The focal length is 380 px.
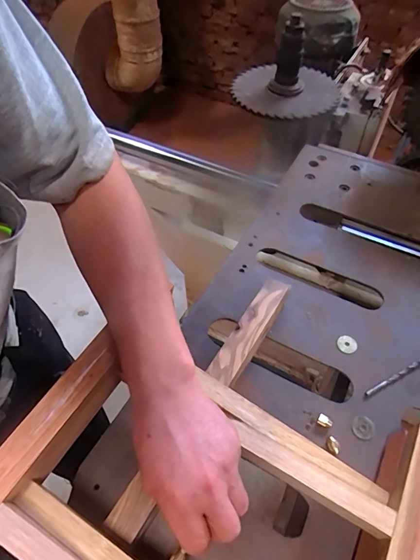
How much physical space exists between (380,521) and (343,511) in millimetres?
29

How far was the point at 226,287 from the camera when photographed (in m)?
0.541

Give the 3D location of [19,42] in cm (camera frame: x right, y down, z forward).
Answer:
(-13.4, -16.7, 26.6)

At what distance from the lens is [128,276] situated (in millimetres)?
328

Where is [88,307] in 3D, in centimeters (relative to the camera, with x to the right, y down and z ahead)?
(-46.3, 10.4, 143.5)

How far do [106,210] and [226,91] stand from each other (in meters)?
1.880

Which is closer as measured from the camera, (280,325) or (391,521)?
(391,521)

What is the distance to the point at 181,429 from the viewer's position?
300mm

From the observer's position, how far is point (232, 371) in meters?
0.425

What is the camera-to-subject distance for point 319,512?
0.369 meters

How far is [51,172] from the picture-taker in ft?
1.047

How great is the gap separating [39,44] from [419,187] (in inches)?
24.44

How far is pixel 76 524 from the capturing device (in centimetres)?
30.8

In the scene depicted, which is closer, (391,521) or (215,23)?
(391,521)

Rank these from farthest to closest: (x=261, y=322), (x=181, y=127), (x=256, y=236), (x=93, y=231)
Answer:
(x=181, y=127), (x=256, y=236), (x=261, y=322), (x=93, y=231)

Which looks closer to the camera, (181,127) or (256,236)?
(256,236)

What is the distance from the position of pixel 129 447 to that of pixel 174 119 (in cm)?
194.1

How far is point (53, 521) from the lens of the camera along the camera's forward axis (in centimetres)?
30.9

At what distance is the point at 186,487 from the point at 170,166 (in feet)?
2.425

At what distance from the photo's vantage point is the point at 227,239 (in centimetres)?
91.4

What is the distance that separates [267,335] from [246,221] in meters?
0.429

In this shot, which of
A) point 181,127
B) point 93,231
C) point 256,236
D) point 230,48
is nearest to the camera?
point 93,231

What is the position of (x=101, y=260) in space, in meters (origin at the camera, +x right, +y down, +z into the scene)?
(-0.098, -0.018, 0.341)
